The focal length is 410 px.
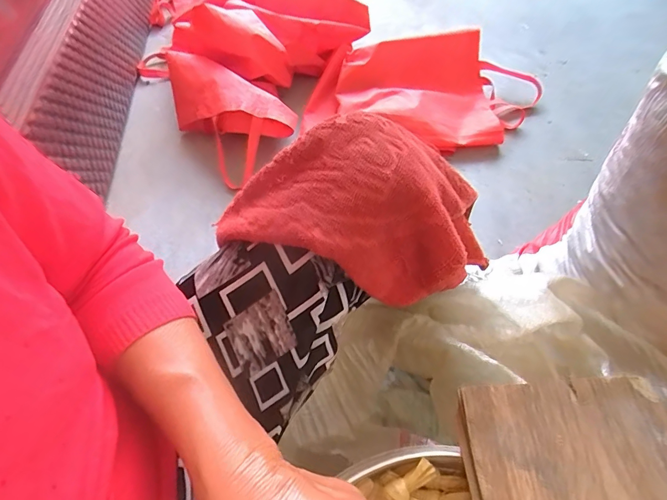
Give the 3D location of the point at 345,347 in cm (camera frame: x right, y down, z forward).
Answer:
(1.4, 11.4, 47.8)

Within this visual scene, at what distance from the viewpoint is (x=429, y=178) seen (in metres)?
0.341

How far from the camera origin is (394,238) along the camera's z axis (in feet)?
1.107

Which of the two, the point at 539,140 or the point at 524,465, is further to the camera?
the point at 539,140

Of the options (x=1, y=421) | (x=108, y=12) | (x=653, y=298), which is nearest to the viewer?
(x=1, y=421)

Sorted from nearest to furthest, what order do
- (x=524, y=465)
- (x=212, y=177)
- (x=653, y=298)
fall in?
(x=524, y=465) < (x=653, y=298) < (x=212, y=177)

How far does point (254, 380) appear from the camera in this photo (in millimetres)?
340

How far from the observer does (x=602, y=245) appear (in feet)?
1.931

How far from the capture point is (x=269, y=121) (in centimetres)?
88.7

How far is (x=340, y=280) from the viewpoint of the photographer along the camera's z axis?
1.126ft

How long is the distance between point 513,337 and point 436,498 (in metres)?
0.218

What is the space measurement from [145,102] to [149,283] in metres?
1.027

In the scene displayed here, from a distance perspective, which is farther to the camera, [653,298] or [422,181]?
[653,298]

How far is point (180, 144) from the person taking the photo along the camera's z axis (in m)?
1.034

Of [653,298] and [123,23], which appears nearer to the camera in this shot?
[653,298]

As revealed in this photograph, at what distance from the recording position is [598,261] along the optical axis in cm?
59.4

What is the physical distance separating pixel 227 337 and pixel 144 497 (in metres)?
0.123

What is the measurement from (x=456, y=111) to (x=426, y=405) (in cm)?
72.7

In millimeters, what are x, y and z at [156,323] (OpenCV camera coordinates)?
(-119, 50, 274)

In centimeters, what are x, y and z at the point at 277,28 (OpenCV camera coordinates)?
(-14.2, -55.8, 102.6)

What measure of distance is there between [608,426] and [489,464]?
0.103m

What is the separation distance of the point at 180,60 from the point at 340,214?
2.942ft

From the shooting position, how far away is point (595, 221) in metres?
0.601
